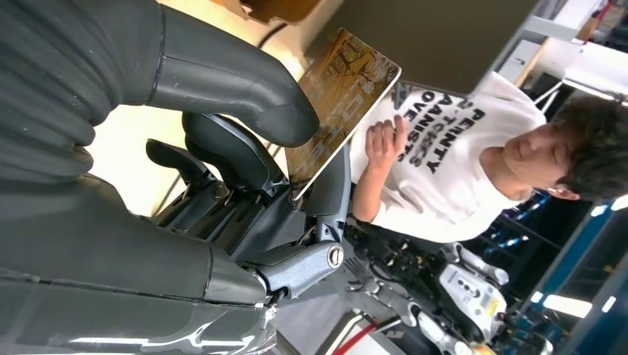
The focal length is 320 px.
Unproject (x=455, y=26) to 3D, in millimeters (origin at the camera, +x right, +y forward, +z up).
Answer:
(134, 299, 147)

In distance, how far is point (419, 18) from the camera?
0.331 metres

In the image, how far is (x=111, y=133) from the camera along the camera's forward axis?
304 millimetres

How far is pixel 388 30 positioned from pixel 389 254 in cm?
186.6

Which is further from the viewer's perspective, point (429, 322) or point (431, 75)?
point (429, 322)

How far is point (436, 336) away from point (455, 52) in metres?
1.770

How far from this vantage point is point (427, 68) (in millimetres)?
294

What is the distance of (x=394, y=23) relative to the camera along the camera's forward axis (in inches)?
13.78

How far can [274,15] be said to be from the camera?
0.225 m

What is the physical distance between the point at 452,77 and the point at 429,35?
0.066 metres

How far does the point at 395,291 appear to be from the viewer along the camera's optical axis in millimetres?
1885

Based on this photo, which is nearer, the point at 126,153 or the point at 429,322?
the point at 126,153

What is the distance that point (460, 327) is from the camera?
1.734 metres

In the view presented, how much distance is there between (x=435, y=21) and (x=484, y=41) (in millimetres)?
63

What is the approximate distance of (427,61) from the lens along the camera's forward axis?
0.298 m

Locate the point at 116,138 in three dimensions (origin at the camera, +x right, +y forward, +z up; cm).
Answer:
(-19.3, 31.1, 4.2)

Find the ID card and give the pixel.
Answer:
(341,100)
